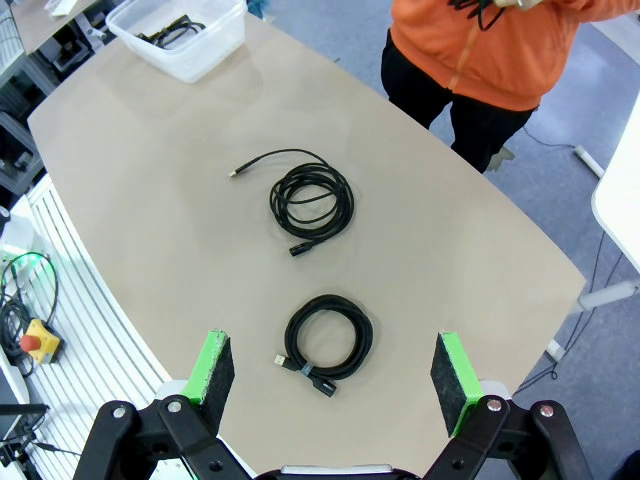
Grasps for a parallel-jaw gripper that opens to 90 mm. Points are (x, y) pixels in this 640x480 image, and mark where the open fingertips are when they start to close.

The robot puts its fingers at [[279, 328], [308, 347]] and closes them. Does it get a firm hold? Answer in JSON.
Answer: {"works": true}

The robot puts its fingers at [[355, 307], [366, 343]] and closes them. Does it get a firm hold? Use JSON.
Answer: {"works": false, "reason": "too_narrow"}

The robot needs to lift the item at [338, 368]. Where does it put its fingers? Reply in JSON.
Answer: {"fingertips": [[282, 375], [310, 352]]}

